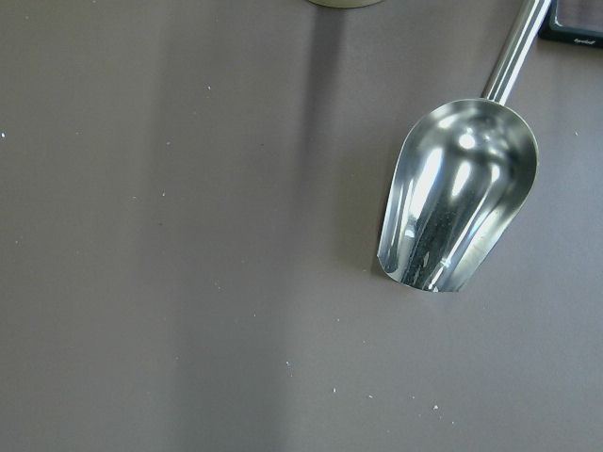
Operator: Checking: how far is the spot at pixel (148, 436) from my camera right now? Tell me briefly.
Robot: The spot at pixel (148, 436) has a depth from the camera of 34.9 centimetres.
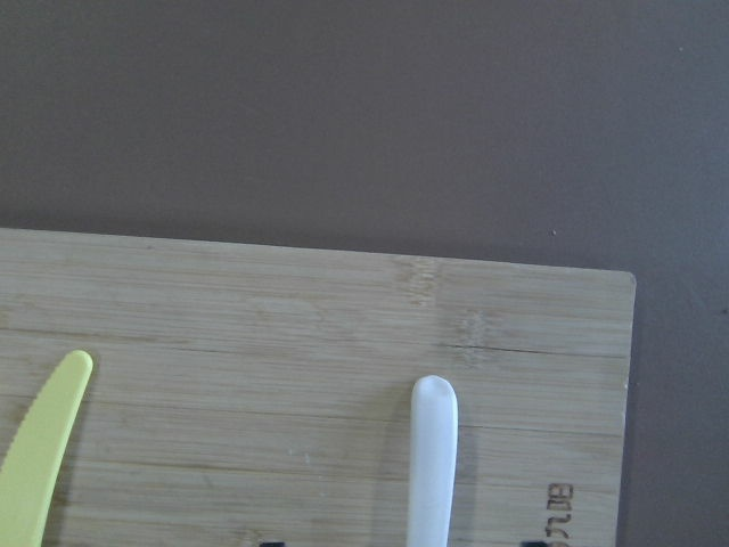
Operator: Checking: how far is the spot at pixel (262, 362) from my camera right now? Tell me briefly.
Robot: The spot at pixel (262, 362) has a depth from the camera of 20.0 centimetres.
